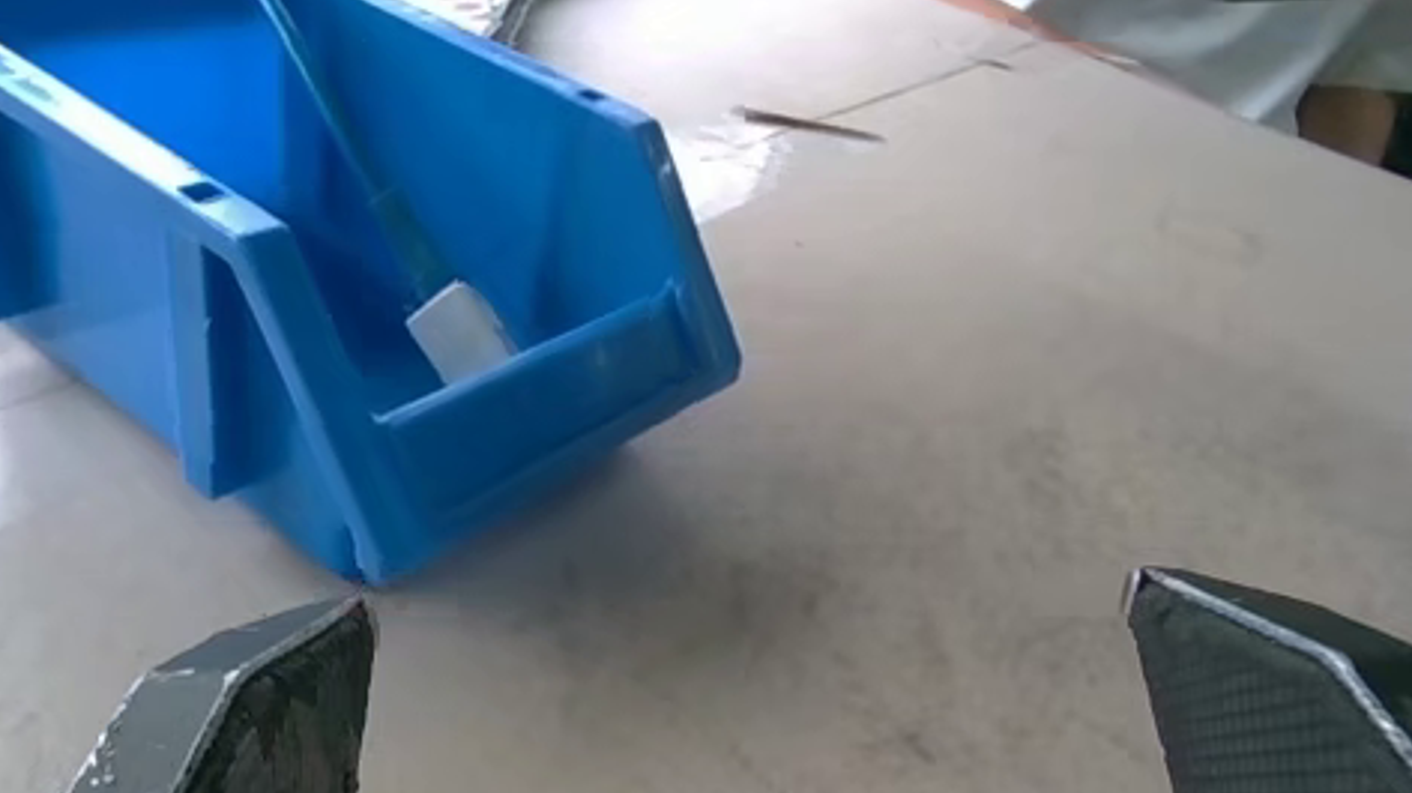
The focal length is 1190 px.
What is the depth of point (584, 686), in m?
0.221
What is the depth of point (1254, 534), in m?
0.302
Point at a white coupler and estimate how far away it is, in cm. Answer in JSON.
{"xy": [456, 330], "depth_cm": 26.7}
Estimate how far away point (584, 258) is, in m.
0.261
